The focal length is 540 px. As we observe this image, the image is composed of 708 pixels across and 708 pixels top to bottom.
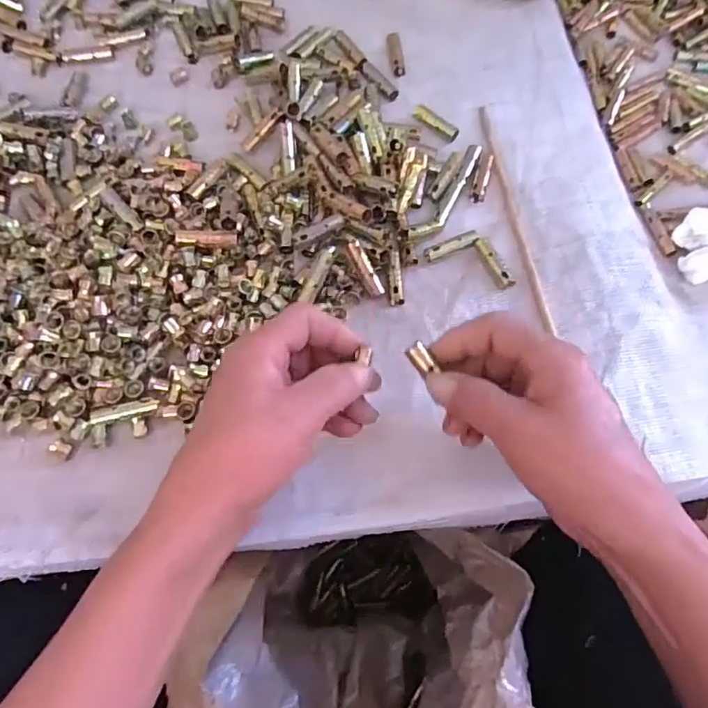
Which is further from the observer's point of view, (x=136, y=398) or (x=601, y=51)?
(x=601, y=51)

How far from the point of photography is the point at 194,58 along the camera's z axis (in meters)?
0.469

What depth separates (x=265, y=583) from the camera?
15.07 inches

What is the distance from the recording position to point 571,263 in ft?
1.240

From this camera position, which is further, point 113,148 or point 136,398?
point 113,148

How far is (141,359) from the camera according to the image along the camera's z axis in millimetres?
348

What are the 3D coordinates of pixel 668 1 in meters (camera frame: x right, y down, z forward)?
(0.288, -0.324, 0.493)

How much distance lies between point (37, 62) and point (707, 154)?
56.6 centimetres

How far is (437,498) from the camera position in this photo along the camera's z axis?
32.6cm

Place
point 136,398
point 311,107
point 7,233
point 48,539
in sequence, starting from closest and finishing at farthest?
point 48,539, point 136,398, point 7,233, point 311,107

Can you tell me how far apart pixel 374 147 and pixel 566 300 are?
181 millimetres

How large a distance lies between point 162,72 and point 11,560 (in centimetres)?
39.5

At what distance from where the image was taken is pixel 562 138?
1.406ft

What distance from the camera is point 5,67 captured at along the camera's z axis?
18.08 inches

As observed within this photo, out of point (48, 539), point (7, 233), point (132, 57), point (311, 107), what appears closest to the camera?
point (48, 539)

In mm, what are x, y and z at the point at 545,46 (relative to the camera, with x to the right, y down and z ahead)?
(169, -272, 476)

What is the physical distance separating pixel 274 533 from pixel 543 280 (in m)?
0.243

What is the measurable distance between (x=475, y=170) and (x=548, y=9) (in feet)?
0.717

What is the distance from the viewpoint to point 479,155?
42.0 cm

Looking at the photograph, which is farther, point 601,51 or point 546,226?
point 601,51

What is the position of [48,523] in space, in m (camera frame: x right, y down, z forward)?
(-0.175, 0.097, 0.308)

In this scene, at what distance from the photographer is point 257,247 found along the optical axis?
1.272 ft

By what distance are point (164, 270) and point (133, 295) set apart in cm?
2.7
